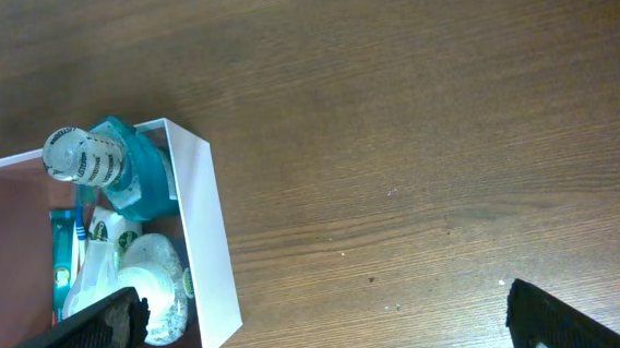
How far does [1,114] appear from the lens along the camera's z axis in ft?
1.337

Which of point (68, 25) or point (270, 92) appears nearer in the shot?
point (270, 92)

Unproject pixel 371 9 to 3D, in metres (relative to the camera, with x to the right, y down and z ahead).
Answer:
(0.066, -0.176, 0.377)

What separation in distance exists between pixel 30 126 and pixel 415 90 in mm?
430

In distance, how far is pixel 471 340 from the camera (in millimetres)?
325

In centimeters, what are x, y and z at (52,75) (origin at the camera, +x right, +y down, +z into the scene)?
(-29.7, -11.3, 40.7)

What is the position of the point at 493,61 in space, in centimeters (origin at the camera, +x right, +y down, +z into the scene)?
(18.6, -11.4, 35.6)

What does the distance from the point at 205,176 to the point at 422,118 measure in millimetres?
222

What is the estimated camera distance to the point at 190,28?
0.397 m

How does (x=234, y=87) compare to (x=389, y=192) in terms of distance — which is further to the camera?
(x=234, y=87)

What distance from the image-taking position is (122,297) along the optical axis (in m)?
0.086

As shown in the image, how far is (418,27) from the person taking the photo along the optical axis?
0.369 metres

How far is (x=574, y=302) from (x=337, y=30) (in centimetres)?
35.0

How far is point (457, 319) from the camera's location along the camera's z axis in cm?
32.8

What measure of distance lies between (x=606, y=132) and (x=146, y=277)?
421 mm

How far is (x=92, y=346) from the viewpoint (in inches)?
2.94

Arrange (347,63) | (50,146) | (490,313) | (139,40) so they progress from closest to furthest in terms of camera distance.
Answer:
(50,146)
(490,313)
(347,63)
(139,40)

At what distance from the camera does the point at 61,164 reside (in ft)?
0.659

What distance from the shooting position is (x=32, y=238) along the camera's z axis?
35.8cm

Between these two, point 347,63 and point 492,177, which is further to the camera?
point 347,63

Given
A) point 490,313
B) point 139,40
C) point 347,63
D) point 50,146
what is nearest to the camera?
point 50,146

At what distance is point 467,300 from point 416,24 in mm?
281

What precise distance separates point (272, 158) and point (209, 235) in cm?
10.1
